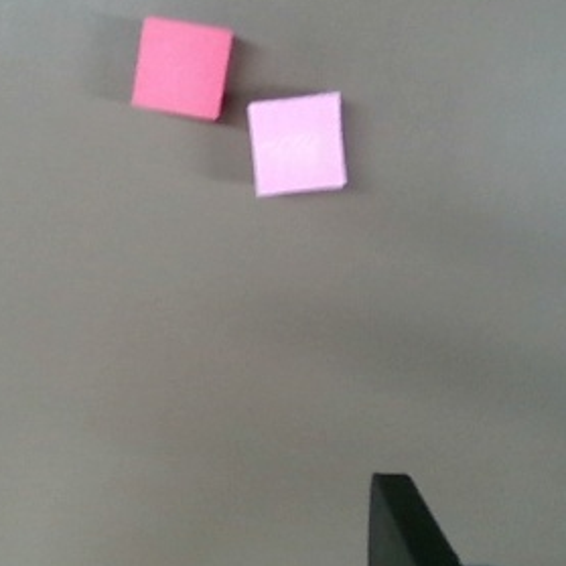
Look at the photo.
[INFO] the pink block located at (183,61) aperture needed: 6.0 cm
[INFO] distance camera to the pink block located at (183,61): 52.8 cm
